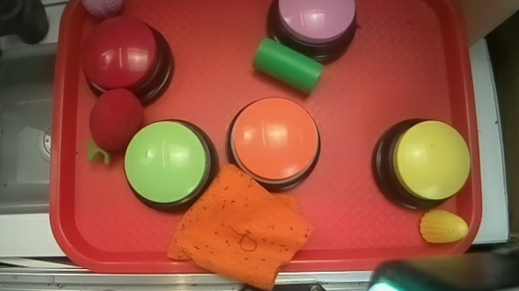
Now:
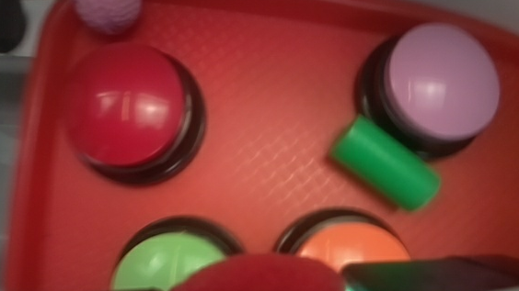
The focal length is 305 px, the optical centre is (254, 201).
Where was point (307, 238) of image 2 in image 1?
[242, 113]
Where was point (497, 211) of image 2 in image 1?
[381, 91]
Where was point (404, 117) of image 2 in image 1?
[293, 33]
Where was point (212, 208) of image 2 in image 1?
[184, 115]
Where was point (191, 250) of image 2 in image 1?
[171, 128]
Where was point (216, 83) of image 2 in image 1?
[177, 38]
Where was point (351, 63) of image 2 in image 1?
[262, 11]
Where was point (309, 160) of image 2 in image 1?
[243, 75]
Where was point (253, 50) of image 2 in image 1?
[198, 13]
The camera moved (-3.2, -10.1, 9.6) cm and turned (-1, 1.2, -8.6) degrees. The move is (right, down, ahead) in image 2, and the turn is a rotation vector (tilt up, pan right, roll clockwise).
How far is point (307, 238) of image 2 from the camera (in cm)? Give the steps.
Match in image 1: (242, 113)
Lens distortion: small
With the camera's turn undone = (242, 113) rotated by (1, -1.2, 8.6) degrees = (249, 106)
Shift in y = 106 - 238 = -132 px
Pixels from centre = 106 - 201 = -95 px
Depth = (focal length × move down - pixels from centre × move ahead) / shift = (305 × (-10.1) - (-95) × 9.6) / (-132) = (-3080.5 - (-912)) / (-132) = -2168.5 / (-132) = 16.4 cm
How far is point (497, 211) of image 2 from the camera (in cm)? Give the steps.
Match in image 1: (381, 91)
Lens distortion: too large to triangulate
Estimated depth ≈ 19.7 cm
